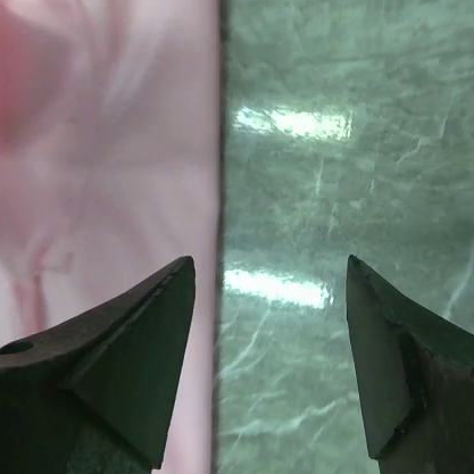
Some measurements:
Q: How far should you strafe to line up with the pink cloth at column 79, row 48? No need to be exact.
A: About 4 inches to the left, I think.
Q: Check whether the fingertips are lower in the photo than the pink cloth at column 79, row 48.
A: Yes.
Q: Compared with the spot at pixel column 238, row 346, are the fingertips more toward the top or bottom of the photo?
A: The fingertips are closer to the top edge than the spot at pixel column 238, row 346.
